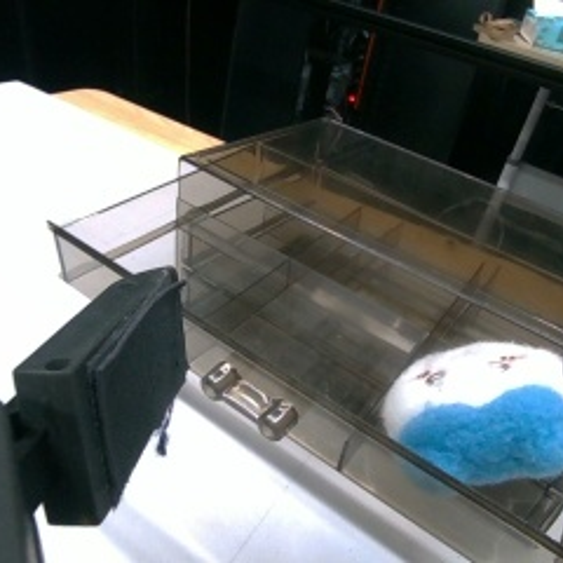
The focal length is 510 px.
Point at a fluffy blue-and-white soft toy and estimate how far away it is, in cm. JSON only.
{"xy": [486, 409], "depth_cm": 15.2}
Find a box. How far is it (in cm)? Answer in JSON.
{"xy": [296, 268], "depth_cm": 23.1}
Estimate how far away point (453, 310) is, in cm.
21.2
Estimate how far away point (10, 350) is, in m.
0.268
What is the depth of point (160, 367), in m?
0.091
